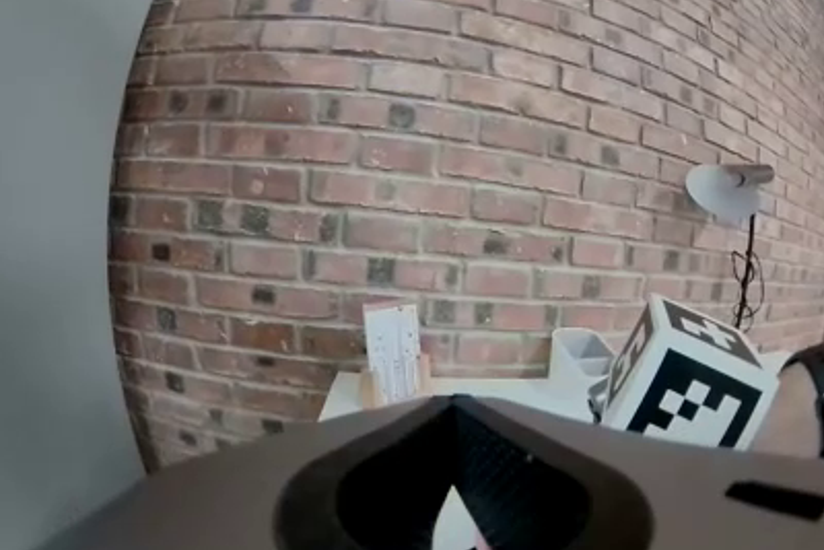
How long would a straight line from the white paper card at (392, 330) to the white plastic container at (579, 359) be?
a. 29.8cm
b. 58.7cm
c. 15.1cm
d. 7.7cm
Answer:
a
